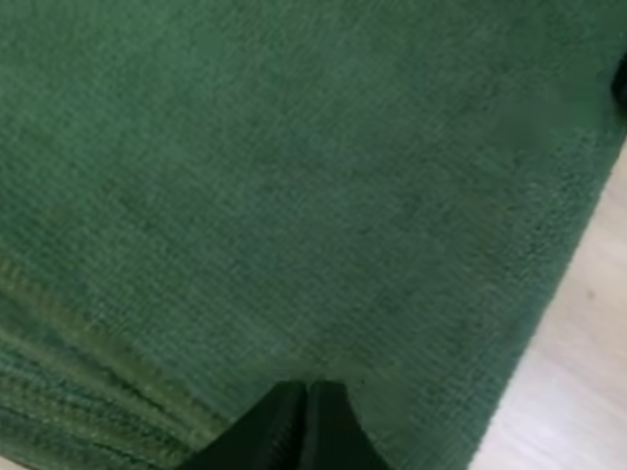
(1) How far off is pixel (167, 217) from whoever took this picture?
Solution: 0.121 m
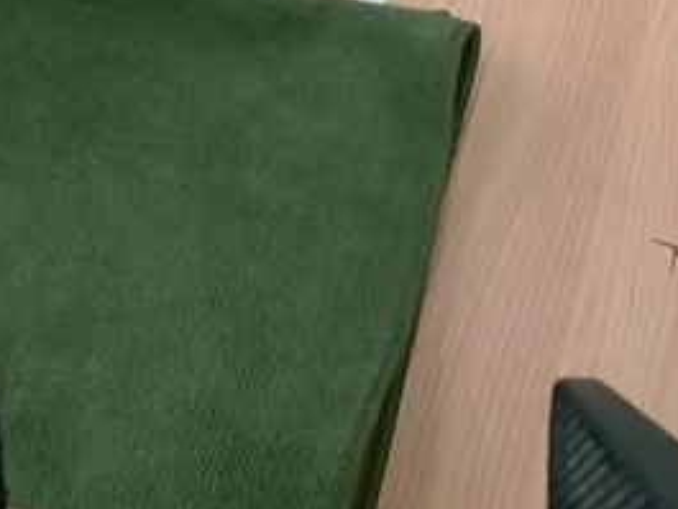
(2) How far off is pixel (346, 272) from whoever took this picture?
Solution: 0.316 m
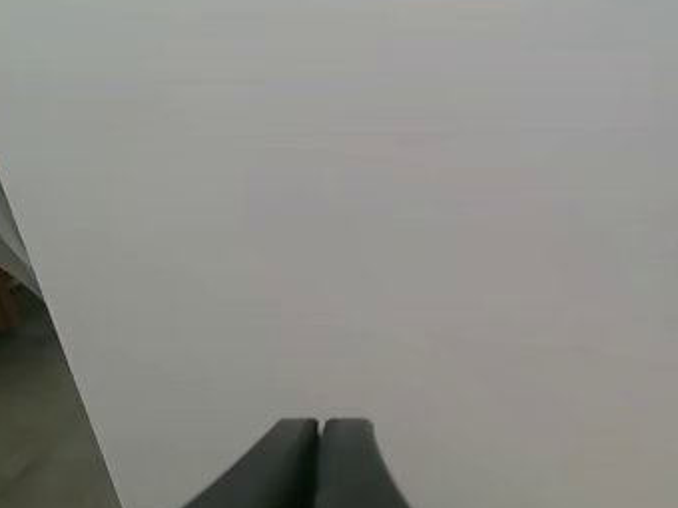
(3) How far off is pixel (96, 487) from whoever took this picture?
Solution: 1.845 m
